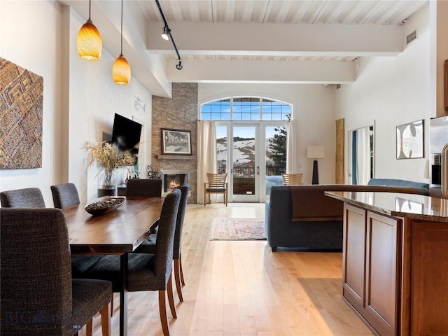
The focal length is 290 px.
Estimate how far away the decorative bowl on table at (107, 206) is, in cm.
214.3
